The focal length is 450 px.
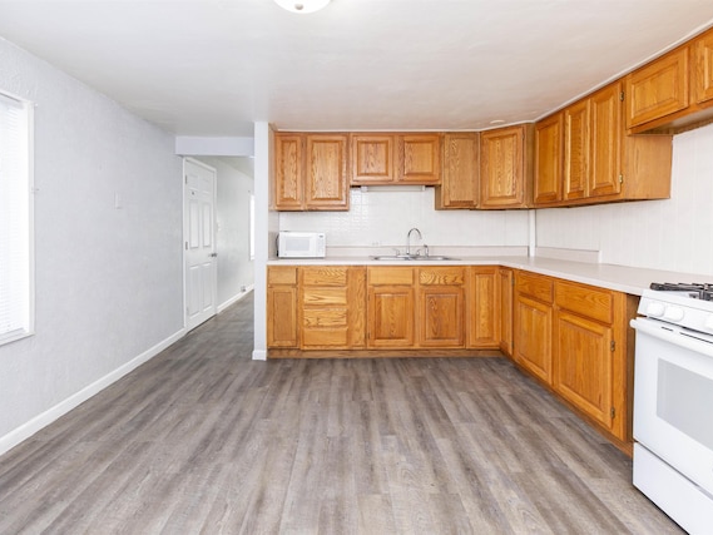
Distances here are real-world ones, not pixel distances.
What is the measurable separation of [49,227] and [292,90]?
5.80 ft

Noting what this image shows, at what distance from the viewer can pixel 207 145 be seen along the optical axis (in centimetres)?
485

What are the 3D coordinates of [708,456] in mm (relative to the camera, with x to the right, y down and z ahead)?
(1218, 654, 1534)

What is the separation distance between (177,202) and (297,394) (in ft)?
8.89

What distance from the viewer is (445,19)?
2.14 m

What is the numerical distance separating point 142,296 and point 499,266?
3.18 metres

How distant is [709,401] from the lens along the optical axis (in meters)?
1.54

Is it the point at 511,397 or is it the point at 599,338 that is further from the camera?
the point at 511,397

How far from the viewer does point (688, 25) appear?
2.16m

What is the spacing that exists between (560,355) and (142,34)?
302cm

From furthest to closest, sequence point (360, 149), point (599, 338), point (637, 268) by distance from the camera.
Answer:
point (360, 149), point (637, 268), point (599, 338)

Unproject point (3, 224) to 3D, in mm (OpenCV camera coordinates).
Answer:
(-1865, -226, 2441)

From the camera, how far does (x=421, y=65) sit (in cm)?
272

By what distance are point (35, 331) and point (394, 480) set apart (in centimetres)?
218

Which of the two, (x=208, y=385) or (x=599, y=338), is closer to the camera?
(x=599, y=338)

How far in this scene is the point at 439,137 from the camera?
434 centimetres

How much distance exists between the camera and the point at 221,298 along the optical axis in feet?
22.4

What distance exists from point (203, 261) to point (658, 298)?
510cm

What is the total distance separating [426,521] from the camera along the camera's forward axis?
69.4 inches

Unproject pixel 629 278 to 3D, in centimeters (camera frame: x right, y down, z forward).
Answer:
(148, 6, 241)

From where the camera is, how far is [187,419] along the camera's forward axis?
9.24 feet

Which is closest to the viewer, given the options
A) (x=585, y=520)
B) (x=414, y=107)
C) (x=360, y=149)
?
(x=585, y=520)

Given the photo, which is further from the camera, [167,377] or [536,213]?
[536,213]
